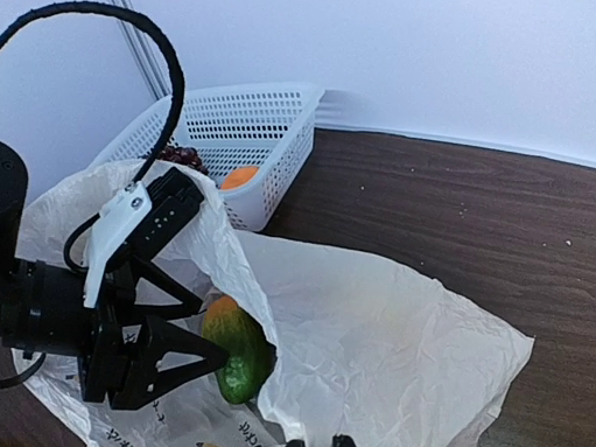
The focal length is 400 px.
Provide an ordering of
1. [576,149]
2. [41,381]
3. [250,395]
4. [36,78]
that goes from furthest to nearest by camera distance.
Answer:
[36,78] → [576,149] → [250,395] → [41,381]

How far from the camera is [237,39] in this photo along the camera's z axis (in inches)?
25.82

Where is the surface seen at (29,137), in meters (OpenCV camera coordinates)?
(-0.502, -0.166, 0.613)

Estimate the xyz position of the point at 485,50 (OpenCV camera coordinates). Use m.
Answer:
(0.254, -0.241, 0.467)

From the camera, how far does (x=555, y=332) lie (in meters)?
0.320

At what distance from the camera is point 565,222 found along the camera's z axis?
1.333 feet

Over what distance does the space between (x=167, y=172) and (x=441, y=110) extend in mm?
479

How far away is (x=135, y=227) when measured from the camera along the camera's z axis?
21.0cm

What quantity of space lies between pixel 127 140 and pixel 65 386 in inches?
19.21

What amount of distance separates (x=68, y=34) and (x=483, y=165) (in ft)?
2.556

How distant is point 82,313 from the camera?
208mm

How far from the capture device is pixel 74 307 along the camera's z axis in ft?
0.672

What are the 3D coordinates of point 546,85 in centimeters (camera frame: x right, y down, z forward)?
(33.9, -19.5, 44.9)

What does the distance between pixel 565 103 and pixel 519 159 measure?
4.29 inches

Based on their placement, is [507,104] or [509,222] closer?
[509,222]

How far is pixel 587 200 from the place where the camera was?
419 mm

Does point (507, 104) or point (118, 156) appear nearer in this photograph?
point (507, 104)

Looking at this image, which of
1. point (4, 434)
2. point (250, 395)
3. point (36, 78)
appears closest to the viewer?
point (250, 395)

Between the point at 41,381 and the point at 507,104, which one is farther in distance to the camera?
the point at 507,104

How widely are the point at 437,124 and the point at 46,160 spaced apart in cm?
71.0

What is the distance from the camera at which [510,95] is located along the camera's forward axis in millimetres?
490

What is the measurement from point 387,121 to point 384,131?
0.020 m

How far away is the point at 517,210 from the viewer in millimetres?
438
